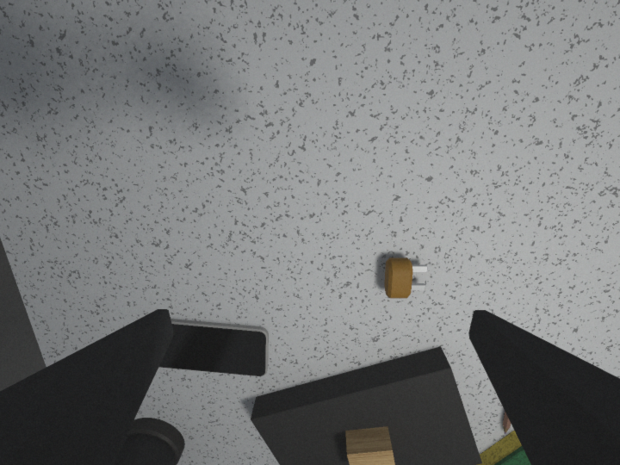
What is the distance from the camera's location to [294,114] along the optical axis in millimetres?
283

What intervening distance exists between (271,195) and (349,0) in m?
0.177

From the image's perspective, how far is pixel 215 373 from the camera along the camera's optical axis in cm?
40.0

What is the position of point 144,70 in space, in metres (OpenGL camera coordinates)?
(-0.148, 0.145, -0.276)

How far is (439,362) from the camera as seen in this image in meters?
0.346

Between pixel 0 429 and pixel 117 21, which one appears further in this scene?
pixel 117 21

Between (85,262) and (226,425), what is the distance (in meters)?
0.288

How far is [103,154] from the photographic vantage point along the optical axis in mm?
305

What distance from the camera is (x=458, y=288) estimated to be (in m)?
0.338

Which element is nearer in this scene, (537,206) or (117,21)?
(117,21)

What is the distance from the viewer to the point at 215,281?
0.350 metres

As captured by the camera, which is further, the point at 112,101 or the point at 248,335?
the point at 248,335

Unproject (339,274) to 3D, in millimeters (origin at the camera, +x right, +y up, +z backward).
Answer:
(33, -46, -339)

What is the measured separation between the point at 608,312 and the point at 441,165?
0.843 ft

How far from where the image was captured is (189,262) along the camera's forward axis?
13.51 inches

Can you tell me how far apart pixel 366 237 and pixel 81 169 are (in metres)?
0.298

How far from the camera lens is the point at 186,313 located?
36.8cm
